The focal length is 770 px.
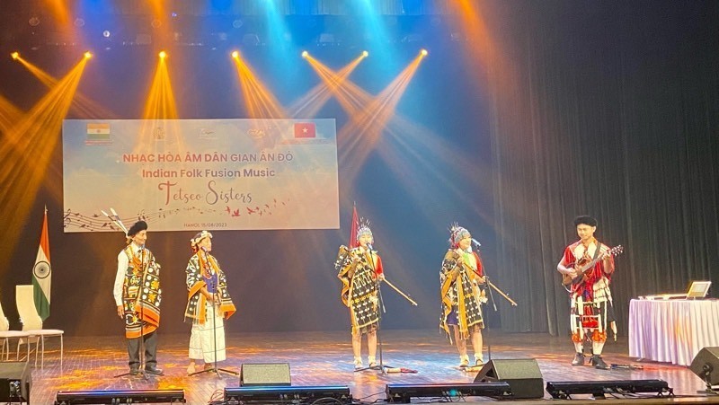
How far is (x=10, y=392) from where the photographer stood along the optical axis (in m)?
4.74

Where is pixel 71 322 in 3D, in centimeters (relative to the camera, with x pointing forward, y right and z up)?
(1250, -470, -197)

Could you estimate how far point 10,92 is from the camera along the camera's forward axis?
1252cm

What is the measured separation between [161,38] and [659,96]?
24.8 feet

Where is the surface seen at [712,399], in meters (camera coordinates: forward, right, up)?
(4.53, 2.09, -1.16)

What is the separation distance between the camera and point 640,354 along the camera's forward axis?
26.3ft

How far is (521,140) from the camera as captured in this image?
12.4 metres

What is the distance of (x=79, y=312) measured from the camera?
41.1 ft

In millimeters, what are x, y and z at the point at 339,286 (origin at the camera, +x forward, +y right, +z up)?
(13133, -347, -1433)

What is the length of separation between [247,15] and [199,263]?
18.8 ft

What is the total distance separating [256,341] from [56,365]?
3290 mm

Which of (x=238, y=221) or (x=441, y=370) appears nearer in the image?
(x=441, y=370)

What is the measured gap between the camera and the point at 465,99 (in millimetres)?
13523

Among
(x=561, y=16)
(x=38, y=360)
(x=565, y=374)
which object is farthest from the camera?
(x=561, y=16)

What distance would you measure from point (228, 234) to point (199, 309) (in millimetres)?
5525

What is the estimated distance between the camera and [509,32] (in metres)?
12.3

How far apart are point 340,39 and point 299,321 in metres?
4.75

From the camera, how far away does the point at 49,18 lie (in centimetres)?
1146

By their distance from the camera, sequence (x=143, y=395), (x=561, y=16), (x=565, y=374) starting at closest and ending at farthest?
(x=143, y=395), (x=565, y=374), (x=561, y=16)

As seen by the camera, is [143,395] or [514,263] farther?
[514,263]

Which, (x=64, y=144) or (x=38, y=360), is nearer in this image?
(x=38, y=360)

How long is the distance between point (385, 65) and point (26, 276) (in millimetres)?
6927

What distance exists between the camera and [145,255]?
7.42 m
